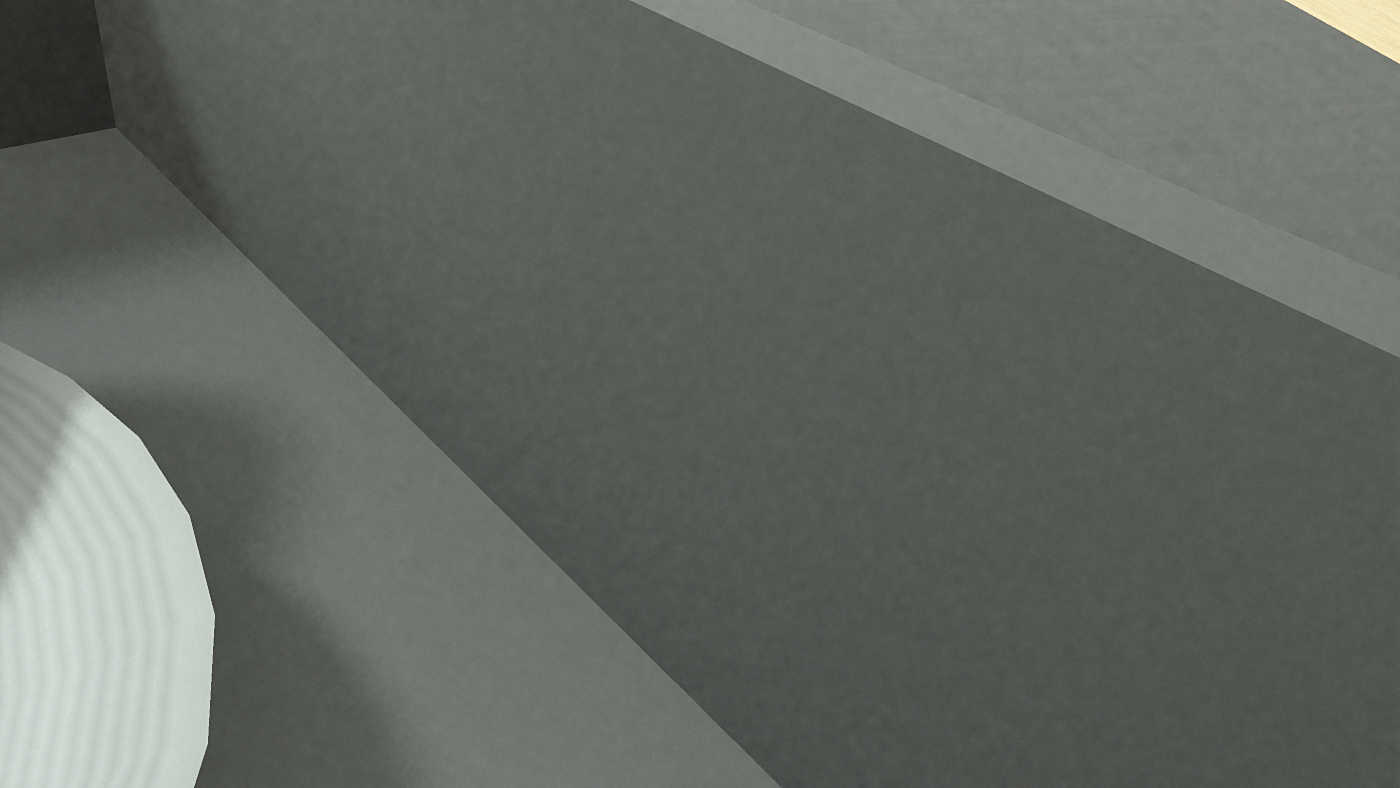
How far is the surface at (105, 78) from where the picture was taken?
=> 31 centimetres.
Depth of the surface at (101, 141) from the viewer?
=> 31 centimetres.
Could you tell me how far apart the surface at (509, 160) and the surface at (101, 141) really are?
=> 16 centimetres.
